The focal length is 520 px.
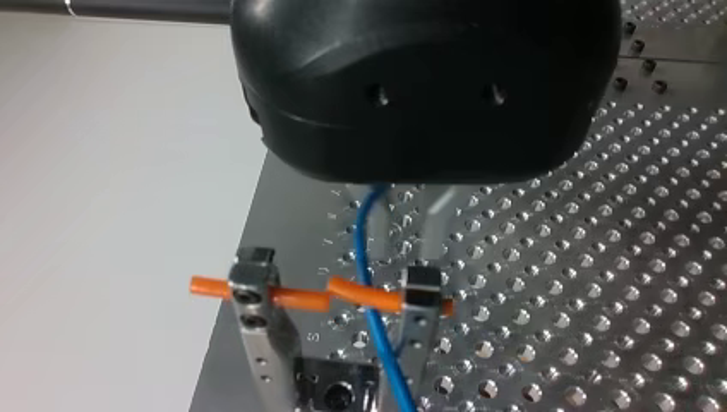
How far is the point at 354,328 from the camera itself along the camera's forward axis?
0.258m

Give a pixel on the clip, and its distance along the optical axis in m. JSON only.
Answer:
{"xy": [333, 388], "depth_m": 0.113}

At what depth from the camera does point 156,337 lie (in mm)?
256

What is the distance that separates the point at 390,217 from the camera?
1.009ft

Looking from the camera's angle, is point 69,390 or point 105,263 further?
point 105,263

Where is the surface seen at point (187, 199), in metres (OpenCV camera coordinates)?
(-0.111, -0.014, 0.319)

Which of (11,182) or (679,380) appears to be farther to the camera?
(11,182)

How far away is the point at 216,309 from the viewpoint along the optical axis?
10.50 inches

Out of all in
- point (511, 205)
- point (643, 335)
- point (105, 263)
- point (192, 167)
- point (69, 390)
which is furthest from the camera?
point (192, 167)

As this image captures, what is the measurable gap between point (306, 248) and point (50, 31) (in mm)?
347

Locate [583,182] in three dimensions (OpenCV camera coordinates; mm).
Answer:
(136, -25, 331)

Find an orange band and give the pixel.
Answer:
[295, 297]

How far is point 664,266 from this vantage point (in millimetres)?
289

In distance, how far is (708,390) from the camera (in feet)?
0.794

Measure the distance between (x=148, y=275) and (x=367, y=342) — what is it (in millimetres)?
124

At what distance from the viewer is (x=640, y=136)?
363mm

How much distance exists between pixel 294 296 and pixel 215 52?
40.9 cm

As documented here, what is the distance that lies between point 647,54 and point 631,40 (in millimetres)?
22

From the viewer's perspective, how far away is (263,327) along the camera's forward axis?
0.084 metres
